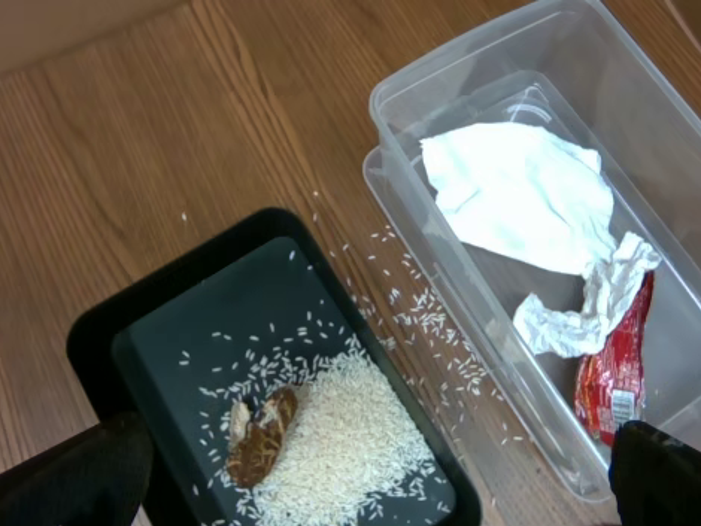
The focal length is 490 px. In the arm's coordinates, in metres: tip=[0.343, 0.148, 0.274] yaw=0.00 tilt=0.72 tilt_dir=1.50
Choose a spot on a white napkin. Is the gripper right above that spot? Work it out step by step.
White napkin: pixel (525, 195)
Spot straight below the gripper: (360, 410)
Error right in the picture ≈ 0.130 m
Error up in the picture ≈ 0.167 m
Picture right, in the arm's axes = (cos(yaw), sin(yaw)) = (cos(0.00), sin(0.00)) = (1.000, 0.000)
Picture up, in the arm's axes = (-sin(yaw), cos(yaw)) = (0.000, 1.000)
Move = error right * picture right + error up * picture up = 0.130 * (1.000, 0.000) + 0.167 * (0.000, 1.000) = (0.130, 0.167) m
Goal = tip + move = (0.343, 0.148) + (0.130, 0.167) = (0.473, 0.315) m
Distance to move = sqrt(0.130^2 + 0.167^2) = 0.212 m
Lined up (within 0.02 m)? 0.212 >= 0.02, so no
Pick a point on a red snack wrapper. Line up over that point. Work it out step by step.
Red snack wrapper: pixel (609, 394)
Spot straight below the gripper: (360, 410)
Error right in the picture ≈ 0.176 m
Error up in the picture ≈ 0.012 m
Picture right, in the arm's axes = (cos(yaw), sin(yaw)) = (cos(0.00), sin(0.00)) = (1.000, 0.000)
Picture up, in the arm's axes = (-sin(yaw), cos(yaw)) = (0.000, 1.000)
Move = error right * picture right + error up * picture up = 0.176 * (1.000, 0.000) + 0.012 * (0.000, 1.000) = (0.176, 0.012) m
Goal = tip + move = (0.343, 0.148) + (0.176, 0.012) = (0.519, 0.160) m
Distance to move = sqrt(0.176^2 + 0.012^2) = 0.176 m
Lined up to begin with (within 0.02 m)? 0.176 >= 0.02, so no
